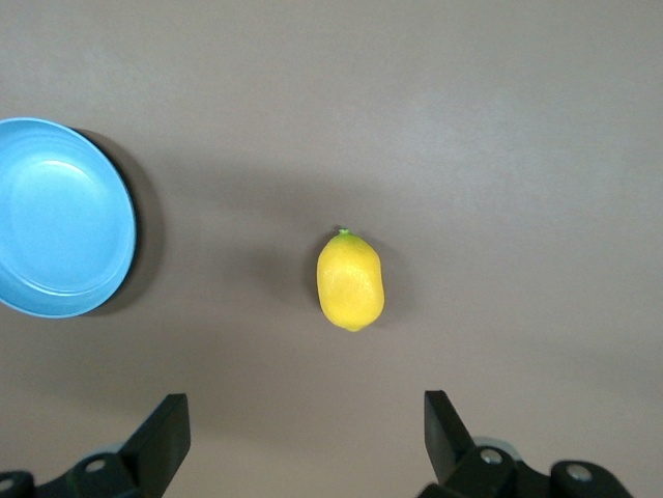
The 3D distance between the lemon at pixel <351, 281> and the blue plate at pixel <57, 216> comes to 0.311 metres.
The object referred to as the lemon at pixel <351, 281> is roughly 0.092 metres long.
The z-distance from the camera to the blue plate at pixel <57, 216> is 0.404 metres.
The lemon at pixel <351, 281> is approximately 0.057 metres in width.
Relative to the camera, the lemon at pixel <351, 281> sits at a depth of 0.330 metres.
